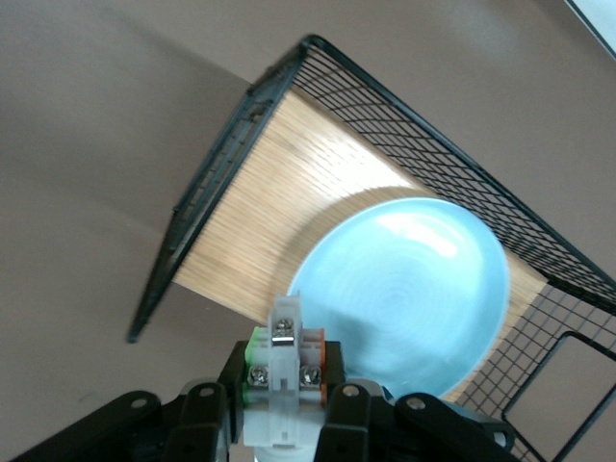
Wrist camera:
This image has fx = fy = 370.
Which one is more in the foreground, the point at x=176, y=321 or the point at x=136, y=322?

the point at x=136, y=322

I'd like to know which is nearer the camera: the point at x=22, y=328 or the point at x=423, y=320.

the point at x=423, y=320

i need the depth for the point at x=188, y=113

about 0.370 m

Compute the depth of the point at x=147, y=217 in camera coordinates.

about 0.389 m

